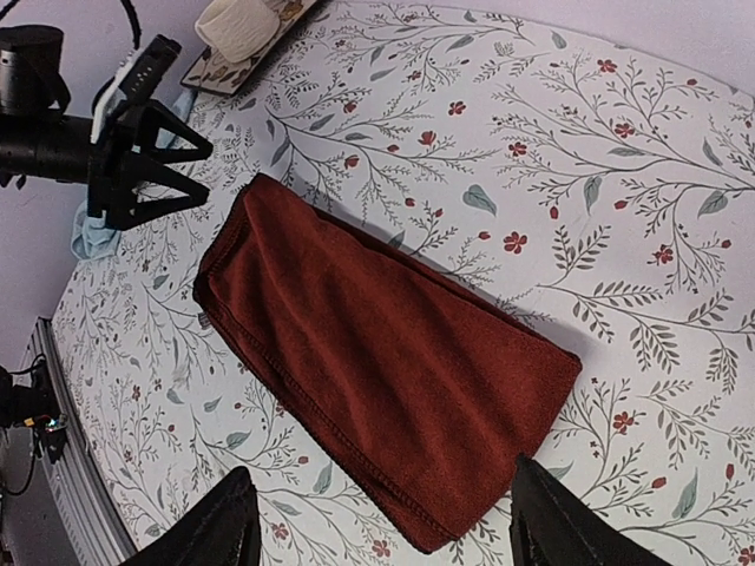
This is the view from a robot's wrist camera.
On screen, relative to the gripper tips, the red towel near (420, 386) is higher.
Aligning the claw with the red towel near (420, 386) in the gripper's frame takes 2.6 centimetres to the right and 8.5 centimetres down.
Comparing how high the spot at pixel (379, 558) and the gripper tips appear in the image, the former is lower.
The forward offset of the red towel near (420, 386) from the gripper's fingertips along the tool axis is 14.1 centimetres.
